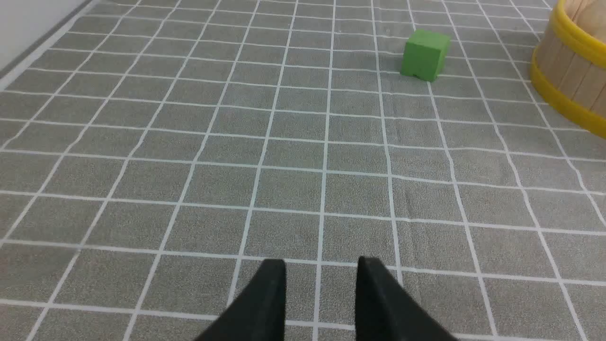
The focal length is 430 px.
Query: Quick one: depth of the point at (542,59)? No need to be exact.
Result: 42 centimetres
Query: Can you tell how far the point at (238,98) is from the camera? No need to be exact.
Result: 40 centimetres
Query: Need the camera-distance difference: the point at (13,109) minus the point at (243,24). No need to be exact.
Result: -15 centimetres
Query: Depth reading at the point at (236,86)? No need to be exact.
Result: 41 centimetres
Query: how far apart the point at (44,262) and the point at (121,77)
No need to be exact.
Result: 22 centimetres
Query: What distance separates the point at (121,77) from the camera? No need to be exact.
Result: 42 centimetres
